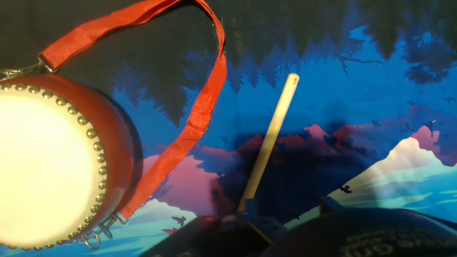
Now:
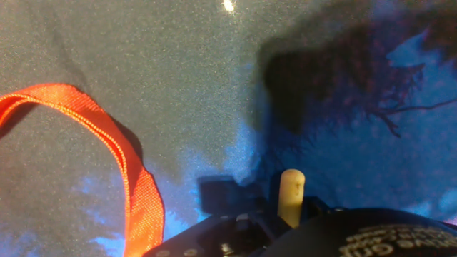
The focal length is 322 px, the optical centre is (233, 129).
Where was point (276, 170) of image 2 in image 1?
[286, 73]
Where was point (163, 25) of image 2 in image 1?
out of view
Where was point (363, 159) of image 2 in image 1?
[328, 80]
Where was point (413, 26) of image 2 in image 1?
[363, 21]
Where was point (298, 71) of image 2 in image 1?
[309, 27]
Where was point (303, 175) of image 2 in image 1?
[298, 77]
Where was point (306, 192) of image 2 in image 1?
[297, 90]
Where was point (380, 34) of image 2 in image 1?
[348, 21]
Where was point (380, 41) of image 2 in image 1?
[347, 24]
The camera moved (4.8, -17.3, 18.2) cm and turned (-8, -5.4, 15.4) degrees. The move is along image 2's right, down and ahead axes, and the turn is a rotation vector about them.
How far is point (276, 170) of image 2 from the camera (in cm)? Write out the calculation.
Match in image 1: (286, 73)
Lens distortion: small
Without the rotation = (286, 73) rotated by (8, 5.4, -15.4) degrees = (296, 7)
Shift in y = 7 − 170 = -163 px
Pixels from centre = 7 − 129 = -122 px
Depth = (focal length × move down − pixels from centre × move ahead) ÷ shift = (322 × (-17.3) − (-122) × 18.2) ÷ (-163) = (-5570.6 − (-2220.4)) ÷ (-163) = -3350.2 ÷ (-163) = 20.6 cm
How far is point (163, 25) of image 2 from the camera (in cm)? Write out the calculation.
Match in image 1: out of view, so can't triangulate
Depth by eye ≈ 18.2 cm
